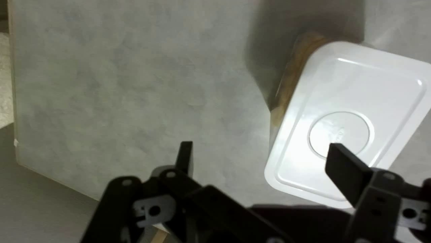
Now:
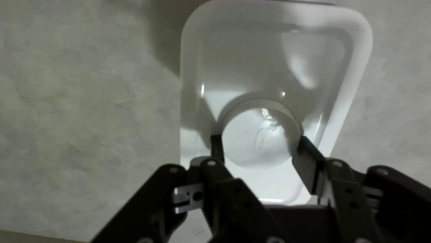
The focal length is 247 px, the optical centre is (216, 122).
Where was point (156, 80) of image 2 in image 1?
[227, 95]
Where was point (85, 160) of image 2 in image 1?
[148, 143]
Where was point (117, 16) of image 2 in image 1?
[214, 41]
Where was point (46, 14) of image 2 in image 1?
[162, 28]
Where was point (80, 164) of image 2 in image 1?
[143, 146]
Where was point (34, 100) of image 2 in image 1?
[128, 88]
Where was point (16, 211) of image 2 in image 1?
[78, 170]
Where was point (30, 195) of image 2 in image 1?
[94, 161]
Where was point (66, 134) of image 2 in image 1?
[141, 119]
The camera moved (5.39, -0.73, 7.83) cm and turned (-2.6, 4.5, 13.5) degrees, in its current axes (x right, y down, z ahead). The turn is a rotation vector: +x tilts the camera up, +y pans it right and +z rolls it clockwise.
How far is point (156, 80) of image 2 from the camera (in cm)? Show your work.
In image 1: (227, 95)
Lens distortion: small
With the camera's turn undone = (227, 95) rotated by (2.6, -4.5, -13.5) degrees = (200, 84)
Shift in x = 200 − 156 = 44 px
Pixels from centre = 200 − 216 = -16 px
Depth = (focal length × move right − pixels from centre × move ahead) / shift = (247 × 5.39 − (-16) × 7.83) / 44 = (1331.33 − (-125.28)) / 44 = 1456.61 / 44 = 33.1 cm
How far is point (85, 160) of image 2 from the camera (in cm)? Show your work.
In image 1: (148, 143)
Lens distortion: small
With the camera's turn undone = (148, 143) rotated by (2.6, -4.5, -13.5) degrees = (133, 150)
Shift in x = 133 − 85 = 48 px
Pixels from centre = 133 − 216 = -83 px
Depth = (focal length × move right − pixels from centre × move ahead) / shift = (247 × 5.39 − (-83) × 7.83) / 48 = (1331.33 − (-649.89)) / 48 = 1981.22 / 48 = 41.3 cm
